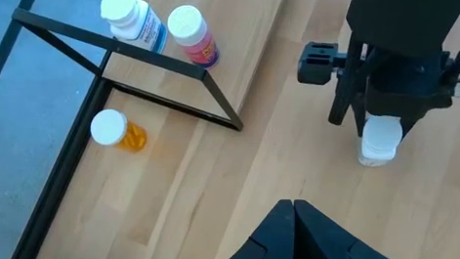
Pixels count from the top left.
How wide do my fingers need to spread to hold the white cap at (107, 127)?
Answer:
5 centimetres.
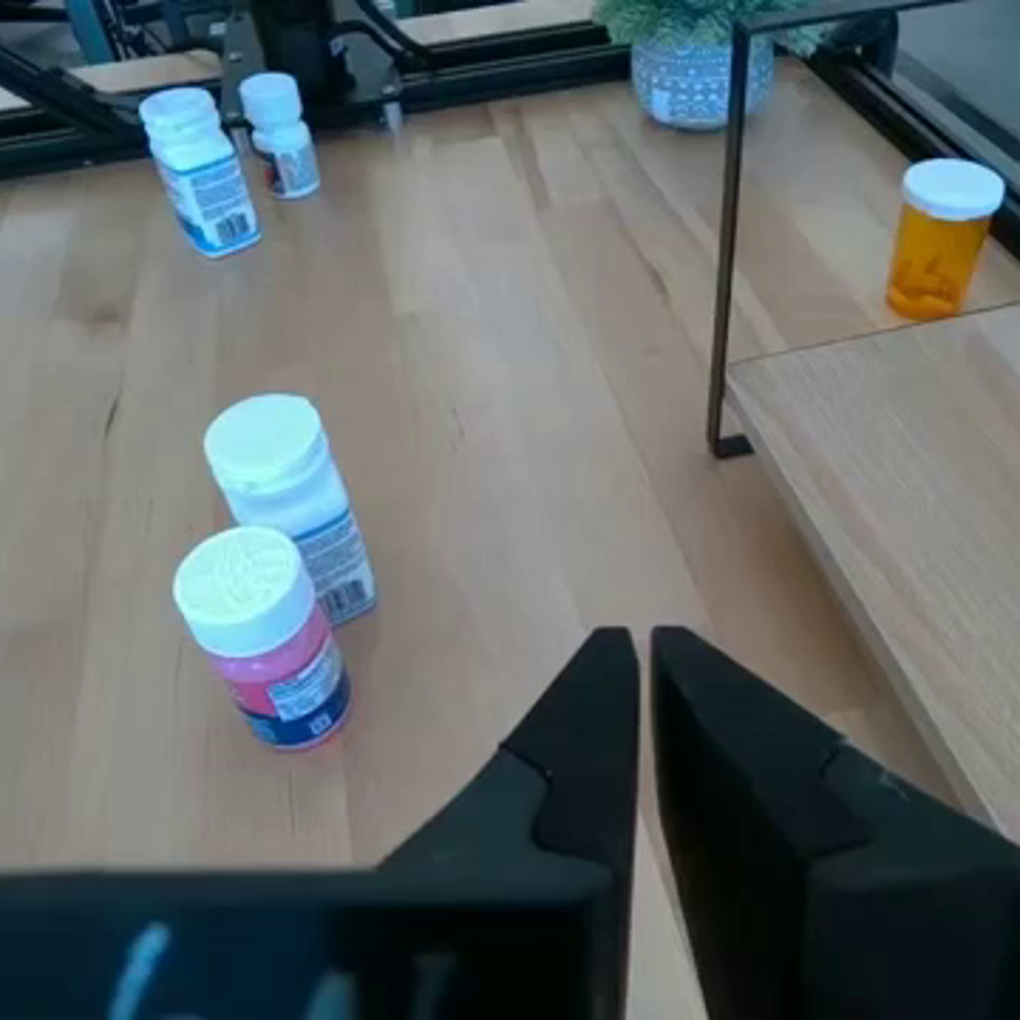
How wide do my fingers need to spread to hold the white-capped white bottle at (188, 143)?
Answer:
4 centimetres.
